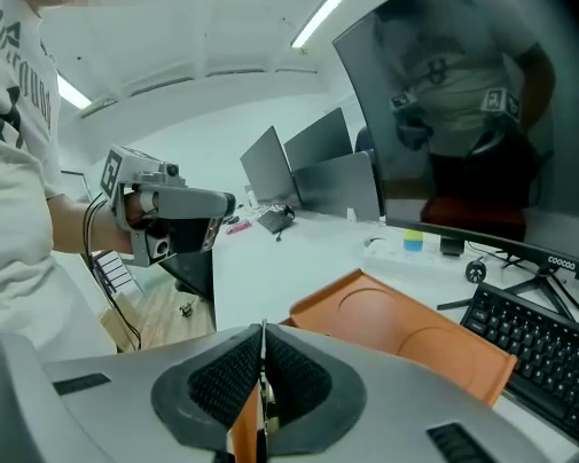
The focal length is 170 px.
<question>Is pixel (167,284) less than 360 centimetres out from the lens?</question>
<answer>Yes.</answer>
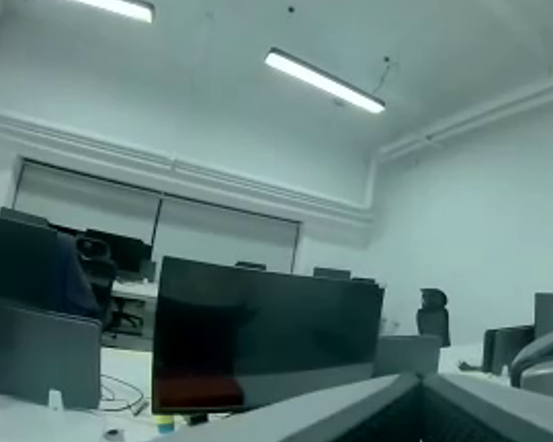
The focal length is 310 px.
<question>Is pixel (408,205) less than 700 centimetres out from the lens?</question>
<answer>Yes.</answer>
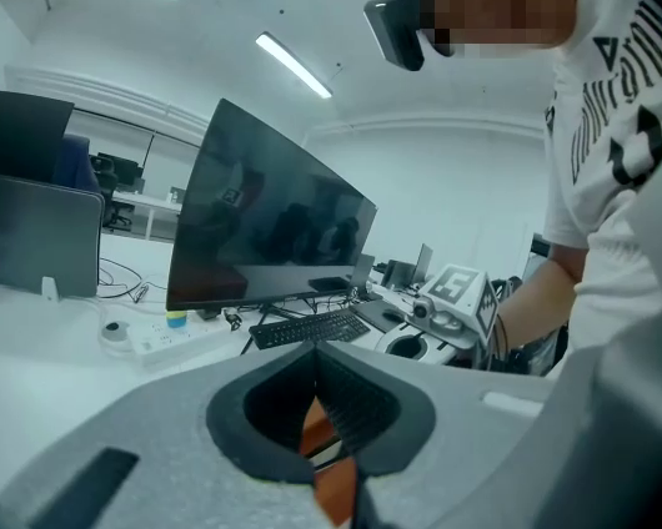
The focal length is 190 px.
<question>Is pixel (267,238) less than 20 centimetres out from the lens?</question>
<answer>No.</answer>
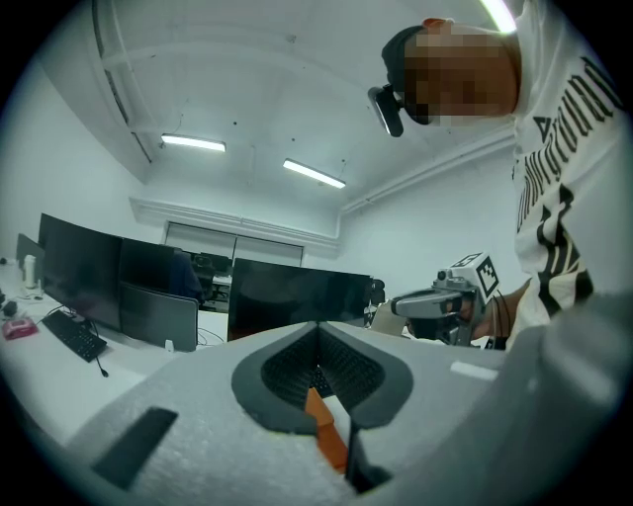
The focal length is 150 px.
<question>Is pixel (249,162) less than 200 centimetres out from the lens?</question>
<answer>No.</answer>
